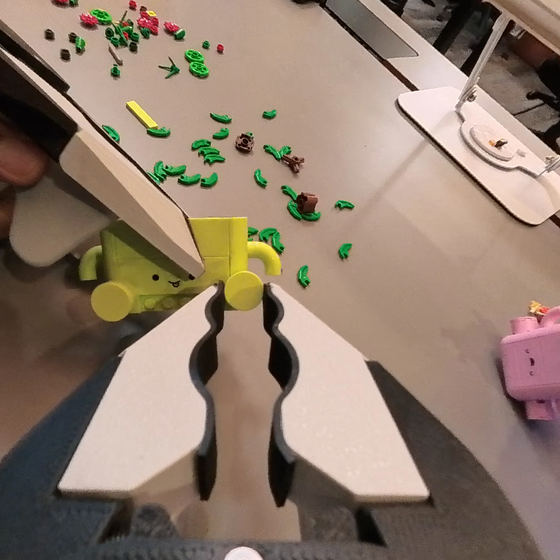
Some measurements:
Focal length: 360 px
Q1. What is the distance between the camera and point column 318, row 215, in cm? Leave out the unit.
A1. 31.0

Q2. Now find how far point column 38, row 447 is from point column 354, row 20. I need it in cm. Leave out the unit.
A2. 69.6

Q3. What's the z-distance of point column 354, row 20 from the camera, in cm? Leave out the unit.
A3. 60.6

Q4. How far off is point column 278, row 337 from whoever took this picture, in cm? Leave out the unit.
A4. 10.2

